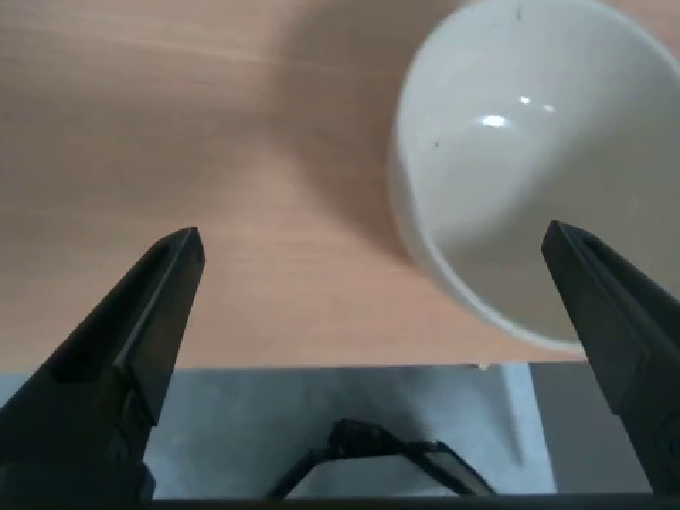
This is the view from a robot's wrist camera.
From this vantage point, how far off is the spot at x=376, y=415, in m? Roughly 0.955 metres
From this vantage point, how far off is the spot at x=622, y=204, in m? Roughly 0.213 metres
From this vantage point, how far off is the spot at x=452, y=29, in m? Roughly 0.179 metres
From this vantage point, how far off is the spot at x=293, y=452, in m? Roughly 0.909 metres
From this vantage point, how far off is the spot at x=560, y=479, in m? Roughly 1.010 metres
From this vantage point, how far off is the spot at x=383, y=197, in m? Roughly 0.232 metres
